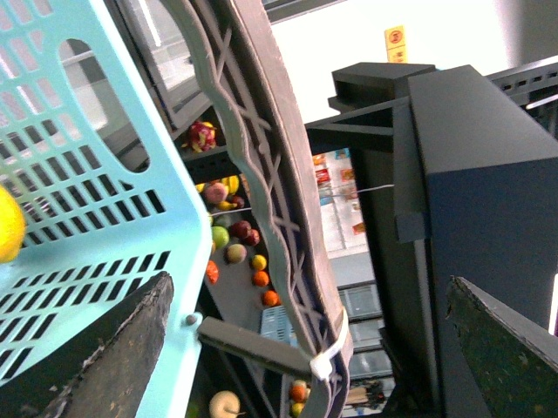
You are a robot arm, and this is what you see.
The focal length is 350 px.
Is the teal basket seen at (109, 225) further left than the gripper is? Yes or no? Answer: Yes
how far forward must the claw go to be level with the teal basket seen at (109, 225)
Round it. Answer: Approx. 0.20 m
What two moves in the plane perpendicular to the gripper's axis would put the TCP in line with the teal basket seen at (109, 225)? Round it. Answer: 0.17 m to the left, 0.10 m down
